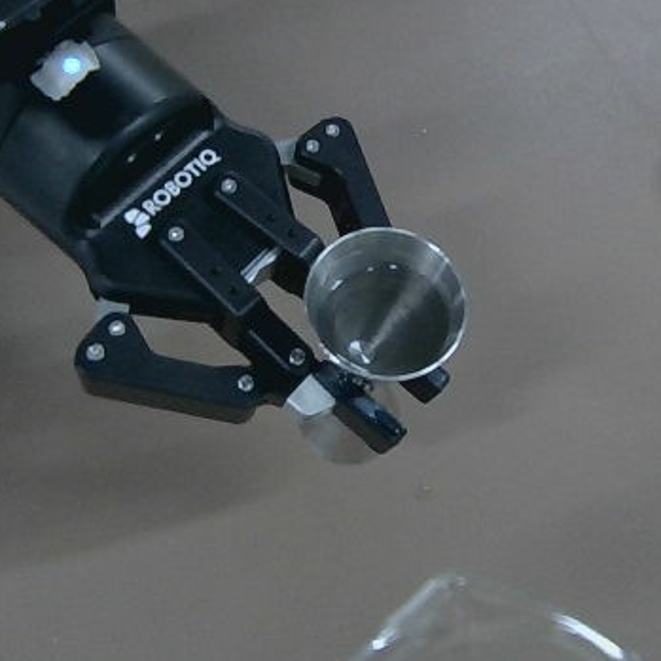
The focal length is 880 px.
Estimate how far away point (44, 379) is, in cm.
48.2
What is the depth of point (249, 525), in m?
0.432
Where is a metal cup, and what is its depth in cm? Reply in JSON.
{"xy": [385, 303], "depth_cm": 27.3}
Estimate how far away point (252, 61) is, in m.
0.612
